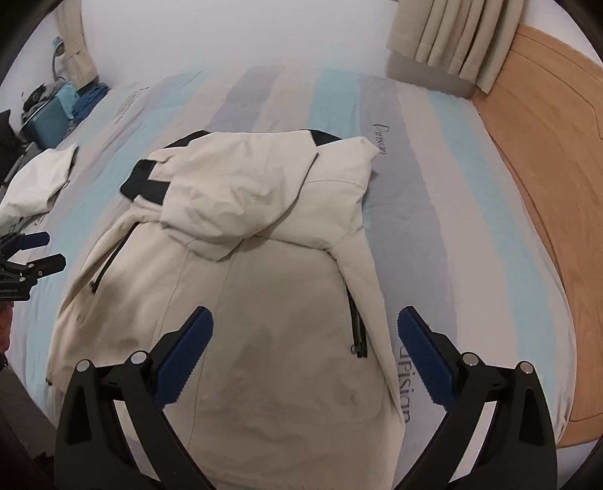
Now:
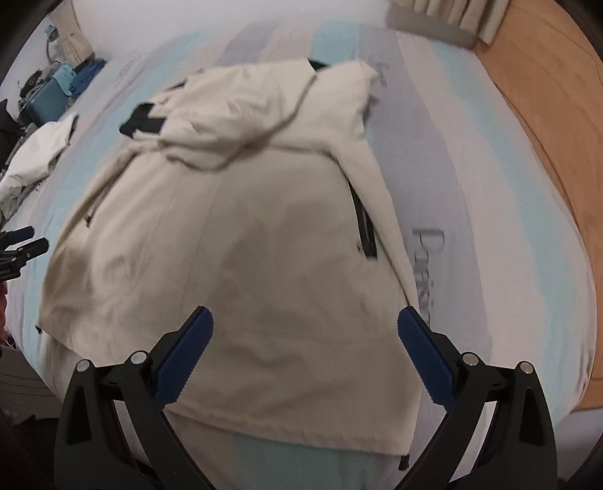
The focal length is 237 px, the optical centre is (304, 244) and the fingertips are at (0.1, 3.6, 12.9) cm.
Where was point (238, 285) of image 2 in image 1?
[247, 381]
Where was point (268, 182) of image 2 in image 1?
[271, 282]
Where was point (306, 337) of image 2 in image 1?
[304, 422]
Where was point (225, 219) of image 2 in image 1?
[232, 318]
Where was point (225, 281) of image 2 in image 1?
[235, 377]
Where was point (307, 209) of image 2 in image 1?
[307, 313]
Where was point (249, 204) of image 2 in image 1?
[254, 306]
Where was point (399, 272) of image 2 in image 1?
[385, 370]
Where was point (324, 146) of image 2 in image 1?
[324, 244]
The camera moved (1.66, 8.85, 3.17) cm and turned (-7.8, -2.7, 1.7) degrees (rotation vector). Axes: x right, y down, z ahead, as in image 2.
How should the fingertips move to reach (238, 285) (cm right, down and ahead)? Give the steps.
Same point in image 1: (247, 381)
Lens distortion: too large to triangulate
Depth by eye ≈ 23.6 cm
Right of the camera ≈ -6.8 cm
Down from the camera ≈ 4.2 cm
Offset = (right, down, depth) - fingertips = (-6.8, 4.2, 23.6) - (0.1, 3.6, 12.9) = (-6.9, 0.6, 10.7) cm
Is that point where the fingertips would close? no
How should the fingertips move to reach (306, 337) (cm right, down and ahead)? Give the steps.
Same point in image 1: (304, 422)
Lens distortion: too large to triangulate
Depth by eye ≈ 21.3 cm
Right of the camera ≈ 0.2 cm
Down from the camera ≈ 8.9 cm
Offset = (right, down, depth) - fingertips = (0.2, 8.9, 21.3) - (0.1, 3.6, 12.9) = (0.1, 5.3, 8.4) cm
Is that point where the fingertips would close? no
